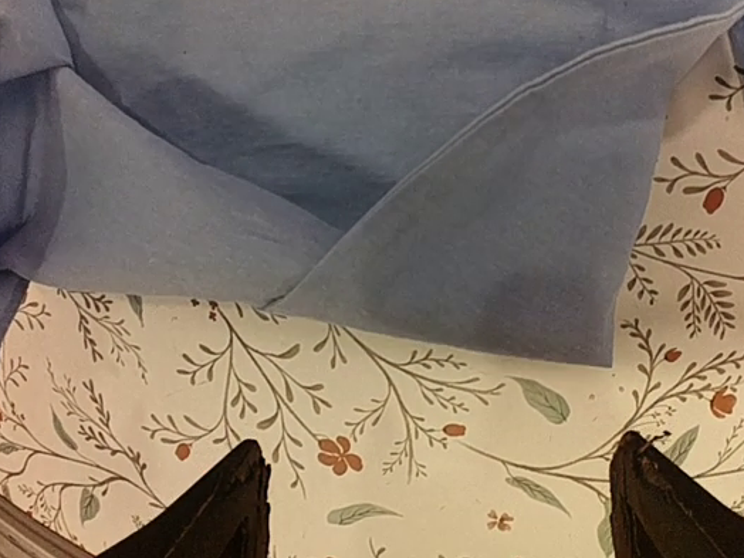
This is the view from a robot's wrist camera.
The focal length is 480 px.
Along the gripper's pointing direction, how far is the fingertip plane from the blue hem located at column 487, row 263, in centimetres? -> About 6.3 centimetres.
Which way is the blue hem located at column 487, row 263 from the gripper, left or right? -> Going by the photo, right.
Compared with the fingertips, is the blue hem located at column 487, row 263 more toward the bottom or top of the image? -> The blue hem located at column 487, row 263 is closer to the top edge than the fingertips.
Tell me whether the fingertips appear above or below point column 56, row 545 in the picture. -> The fingertips appear above point column 56, row 545 in the picture.
